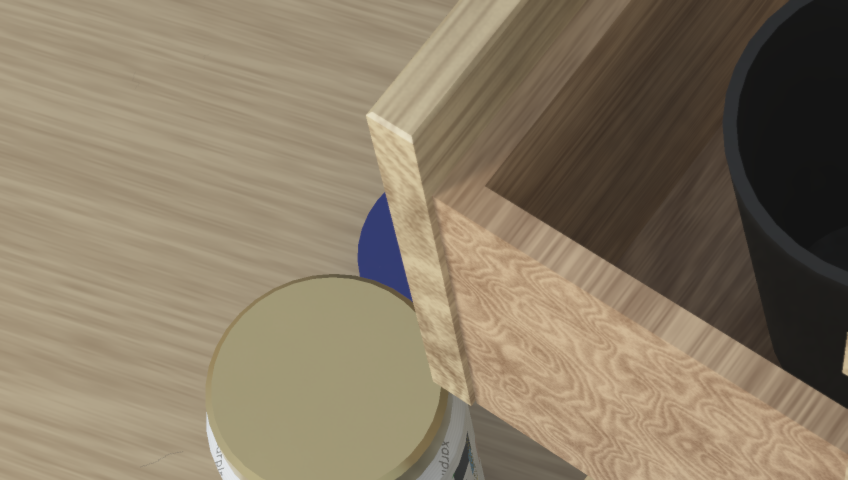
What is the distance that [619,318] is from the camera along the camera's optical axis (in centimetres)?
51.9

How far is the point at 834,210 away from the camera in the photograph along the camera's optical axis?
2.076ft

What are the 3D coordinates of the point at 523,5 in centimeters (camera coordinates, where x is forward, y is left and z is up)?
(51.9, -2.0, 4.8)

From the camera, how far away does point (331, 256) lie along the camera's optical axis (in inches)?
33.48

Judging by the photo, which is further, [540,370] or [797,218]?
[797,218]

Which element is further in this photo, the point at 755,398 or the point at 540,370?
the point at 540,370

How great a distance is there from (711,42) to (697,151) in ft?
0.158

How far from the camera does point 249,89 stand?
88.1 cm

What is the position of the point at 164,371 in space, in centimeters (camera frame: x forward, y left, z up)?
(83.8, 8.6, -4.4)

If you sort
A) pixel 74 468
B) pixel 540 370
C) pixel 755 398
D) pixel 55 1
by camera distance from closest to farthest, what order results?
pixel 755 398 → pixel 540 370 → pixel 74 468 → pixel 55 1

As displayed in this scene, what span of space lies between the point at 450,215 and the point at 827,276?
0.080 metres

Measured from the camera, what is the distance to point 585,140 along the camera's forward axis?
22.54 inches

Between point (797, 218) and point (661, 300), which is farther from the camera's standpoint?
point (797, 218)

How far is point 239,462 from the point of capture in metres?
0.685

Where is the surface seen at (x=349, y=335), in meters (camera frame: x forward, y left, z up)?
(0.697, 0.021, -0.026)

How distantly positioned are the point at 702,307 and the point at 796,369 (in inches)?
1.44

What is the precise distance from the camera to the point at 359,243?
0.830 m

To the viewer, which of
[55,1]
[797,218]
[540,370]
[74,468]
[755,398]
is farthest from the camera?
[55,1]

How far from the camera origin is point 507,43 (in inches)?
20.56

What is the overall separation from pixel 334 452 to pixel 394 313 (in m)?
0.043

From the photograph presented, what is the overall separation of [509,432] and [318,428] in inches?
5.62

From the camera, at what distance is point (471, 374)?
2.036 feet

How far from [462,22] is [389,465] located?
0.194m
